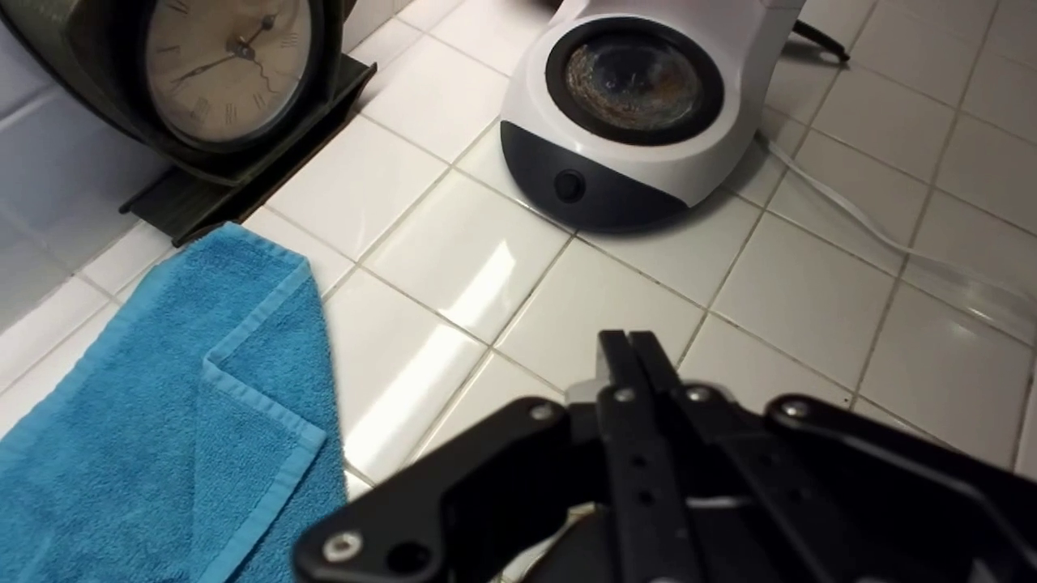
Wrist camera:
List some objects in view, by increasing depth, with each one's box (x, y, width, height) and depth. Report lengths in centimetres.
blue towel: [0, 224, 345, 359], 34.6 cm
vintage clock: [0, 0, 375, 244], 38.4 cm

